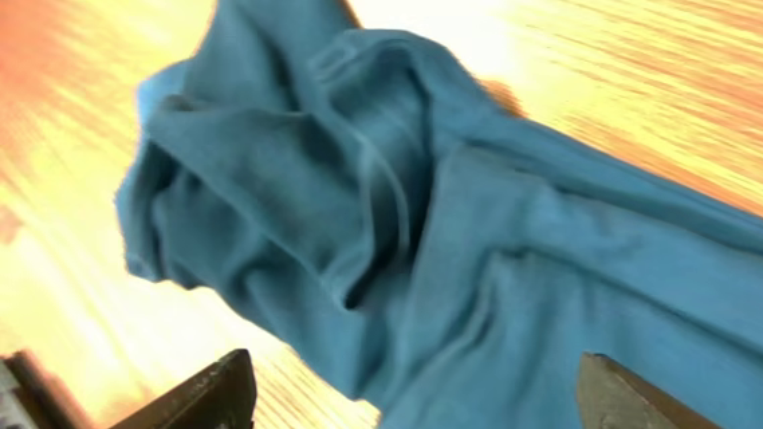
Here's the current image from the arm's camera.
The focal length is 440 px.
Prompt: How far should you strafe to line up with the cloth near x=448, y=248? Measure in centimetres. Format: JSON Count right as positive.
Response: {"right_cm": 1.0}

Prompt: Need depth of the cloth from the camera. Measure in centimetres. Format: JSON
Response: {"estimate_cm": 19.9}

